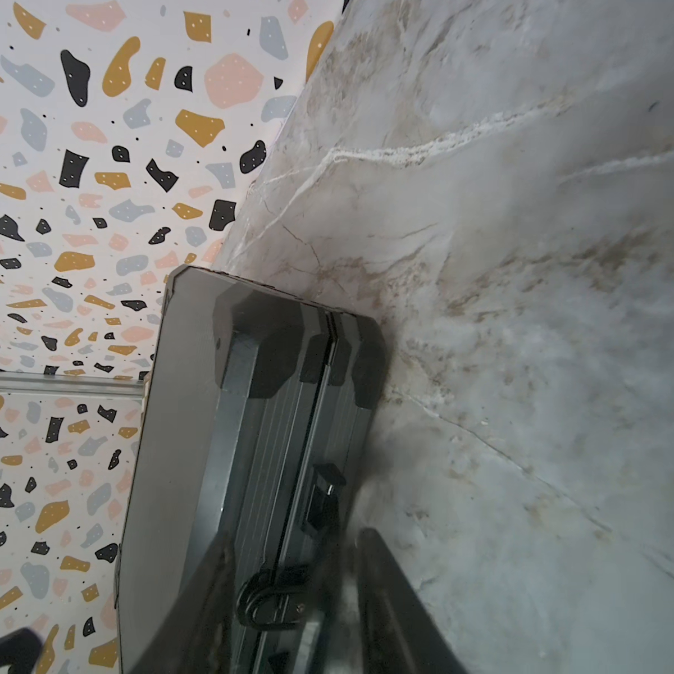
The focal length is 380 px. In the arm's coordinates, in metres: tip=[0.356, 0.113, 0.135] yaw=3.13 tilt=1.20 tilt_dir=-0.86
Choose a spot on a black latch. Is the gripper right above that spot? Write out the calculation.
Black latch: pixel (324, 492)
Where the gripper would land: (553, 521)
Error right in the image ≈ -0.095 m
Error up in the image ≈ 0.007 m
Image right, in the arm's axes = (cos(yaw), sin(yaw)) = (cos(3.13), sin(3.13)) = (-1.000, 0.012)
Image up, in the arm's axes = (-sin(yaw), cos(yaw)) = (-0.012, -1.000)
Move = error right · image right + error up · image up = -0.095 · (-1.000, 0.012) + 0.007 · (-0.012, -1.000) = (0.095, -0.008) m
Target = tip + move = (0.356, 0.113) + (0.095, -0.008) = (0.451, 0.105) m
Length of the move = √(0.095² + (-0.008)²) = 0.095 m
Lined up (within 0.02 m)? 0.095 ≥ 0.02, so no
